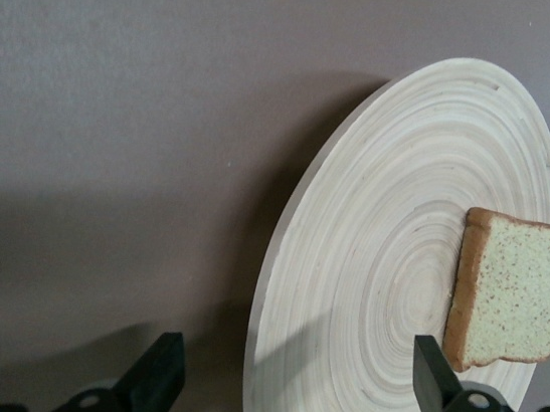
fingertip move to the plate near (452, 138) - Right: 8.9 cm, up: 9.1 cm, forward: 8.5 cm.
gripper tip distance to the bread near (526, 276) - 20.2 cm.
